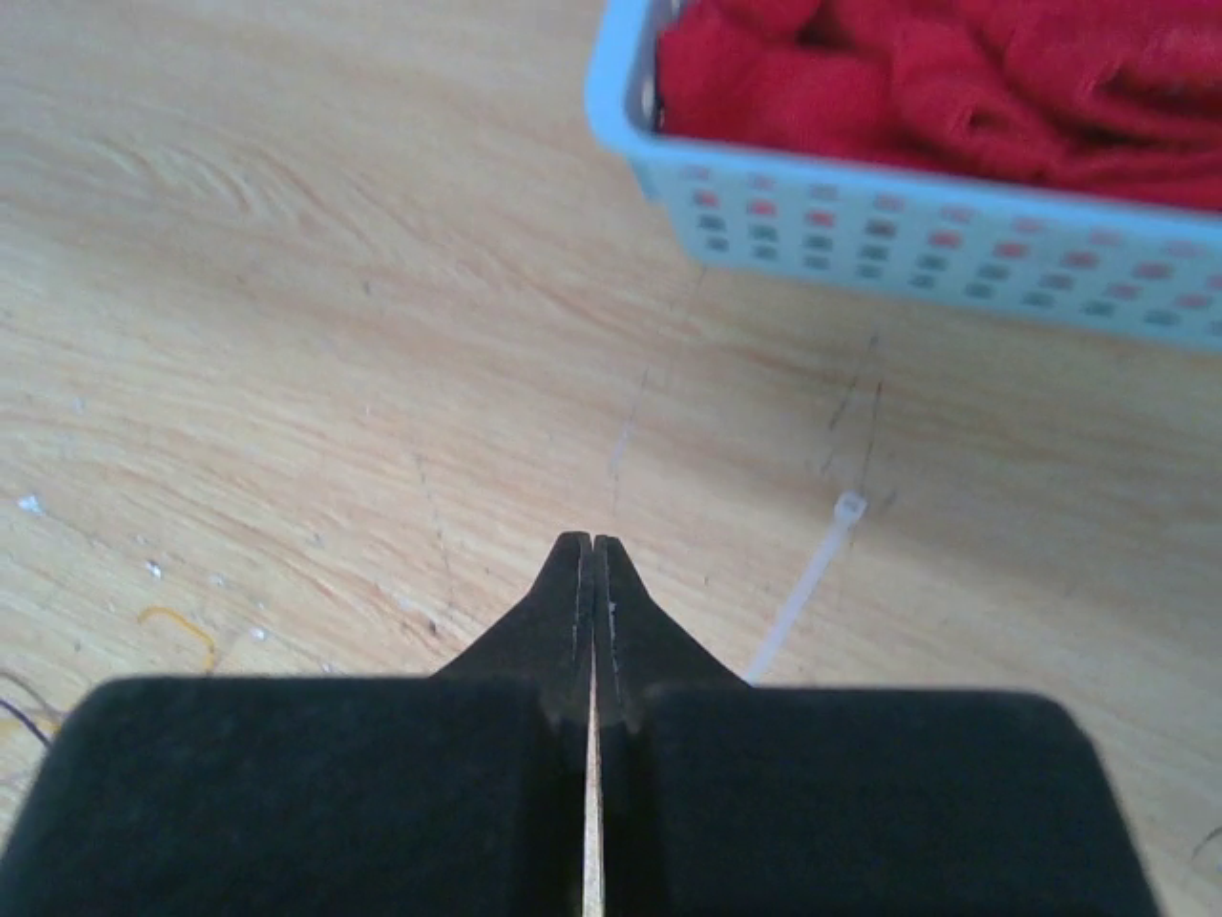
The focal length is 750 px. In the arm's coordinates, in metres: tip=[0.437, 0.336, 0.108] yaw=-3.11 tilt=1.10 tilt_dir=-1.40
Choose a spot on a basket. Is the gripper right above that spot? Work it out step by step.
Basket: pixel (1127, 268)
Where the gripper would land: (674, 577)
Gap right in the image: about 0.116 m
Gap up in the image: about 0.065 m
Image right, in the arm's axes = (cos(yaw), sin(yaw)) = (cos(-3.11), sin(-3.11)) = (-1.000, -0.032)
Image up, in the arm's axes = (-sin(yaw), cos(yaw)) = (0.032, -1.000)
Move = gap right * image right + gap up * image up = 0.116 * (-1.000, -0.032) + 0.065 * (0.032, -1.000) = (-0.114, -0.069) m
New position = tip + move = (0.437, 0.336) + (-0.114, -0.069) = (0.323, 0.267) m
Length of the move = sqrt((-0.114)^2 + (-0.069)^2) = 0.133 m
Lined up (within 0.02 m)? 0.133 >= 0.02, so no
